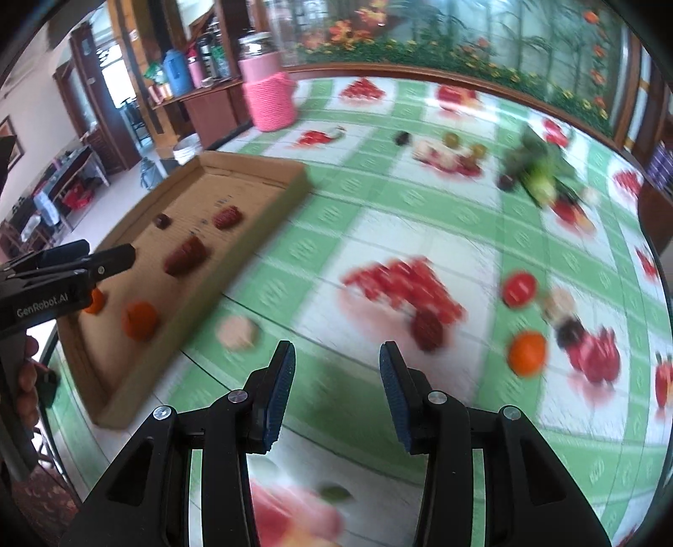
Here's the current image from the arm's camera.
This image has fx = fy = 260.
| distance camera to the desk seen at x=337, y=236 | 22cm |
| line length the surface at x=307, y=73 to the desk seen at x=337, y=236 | 120cm |
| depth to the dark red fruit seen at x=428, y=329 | 15cm |
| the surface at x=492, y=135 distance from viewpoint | 32cm |
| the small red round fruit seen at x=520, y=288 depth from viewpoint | 15cm |
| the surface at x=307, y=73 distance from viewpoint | 94cm |
